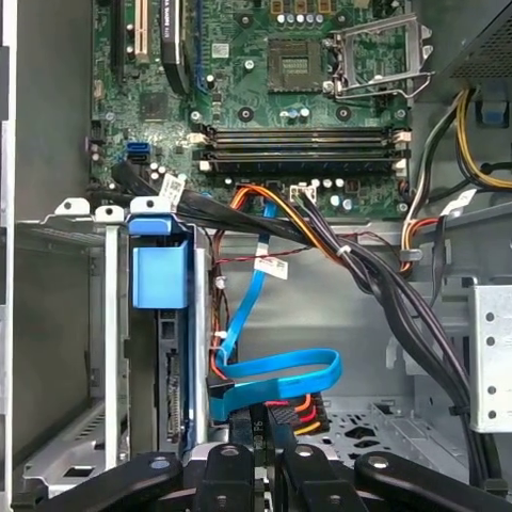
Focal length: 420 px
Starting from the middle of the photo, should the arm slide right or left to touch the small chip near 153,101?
Left

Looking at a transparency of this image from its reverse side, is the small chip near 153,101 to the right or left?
Right

